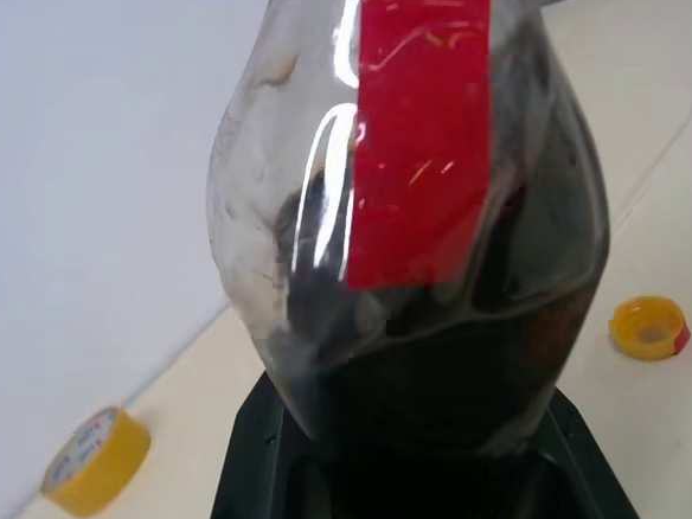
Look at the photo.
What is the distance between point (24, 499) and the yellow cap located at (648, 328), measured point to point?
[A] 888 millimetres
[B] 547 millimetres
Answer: [B]
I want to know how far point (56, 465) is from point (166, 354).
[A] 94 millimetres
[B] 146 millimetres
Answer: [B]
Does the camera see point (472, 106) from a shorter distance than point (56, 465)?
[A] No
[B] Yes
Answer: [B]
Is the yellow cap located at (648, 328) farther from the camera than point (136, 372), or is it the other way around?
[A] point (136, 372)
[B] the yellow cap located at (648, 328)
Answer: [A]
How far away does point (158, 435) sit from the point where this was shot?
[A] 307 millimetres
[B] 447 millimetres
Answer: [B]
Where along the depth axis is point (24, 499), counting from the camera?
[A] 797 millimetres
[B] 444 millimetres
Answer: [B]
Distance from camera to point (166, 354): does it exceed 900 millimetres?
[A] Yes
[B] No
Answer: [B]
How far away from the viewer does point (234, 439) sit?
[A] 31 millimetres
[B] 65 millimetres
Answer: [B]
